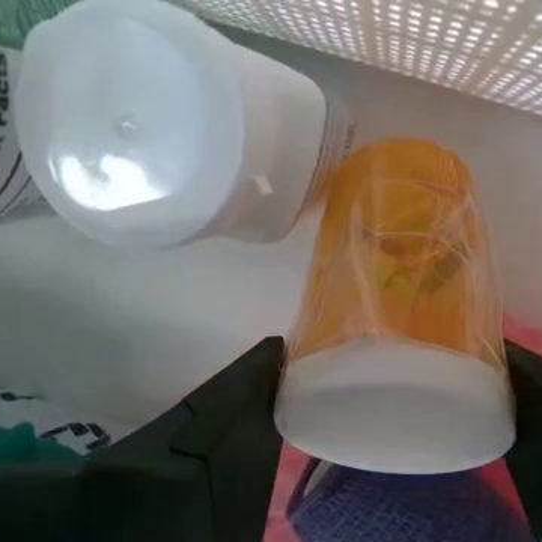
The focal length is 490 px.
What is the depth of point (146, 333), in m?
0.173
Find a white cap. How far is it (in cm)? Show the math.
Pixel: (128, 91)
Edge pixels: (17, 124), (243, 124)
Span in the image = 243 − 17 = 226 px
True span ≈ 3.5 cm
Distance from the camera = focal length × true span / span in the image = 490 × 3.5 / 226 = 7.6 cm
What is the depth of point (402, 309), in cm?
8.1
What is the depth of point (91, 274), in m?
0.170
